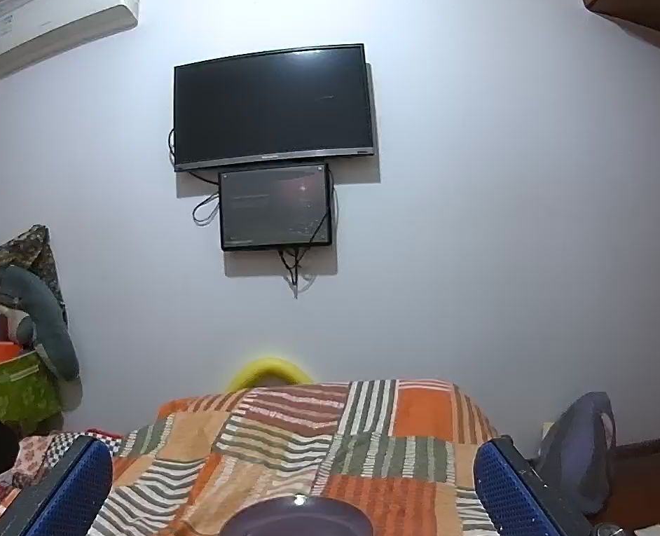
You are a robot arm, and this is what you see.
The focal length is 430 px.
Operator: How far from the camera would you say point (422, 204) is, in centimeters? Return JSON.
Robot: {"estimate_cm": 151.9}
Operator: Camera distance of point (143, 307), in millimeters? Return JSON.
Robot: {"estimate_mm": 1590}
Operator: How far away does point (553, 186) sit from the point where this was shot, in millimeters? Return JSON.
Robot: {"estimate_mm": 1486}
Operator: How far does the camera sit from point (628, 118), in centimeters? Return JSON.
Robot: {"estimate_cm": 145.0}
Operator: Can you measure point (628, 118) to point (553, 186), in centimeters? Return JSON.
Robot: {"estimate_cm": 54.4}
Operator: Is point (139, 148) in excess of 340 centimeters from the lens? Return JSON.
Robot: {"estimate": false}
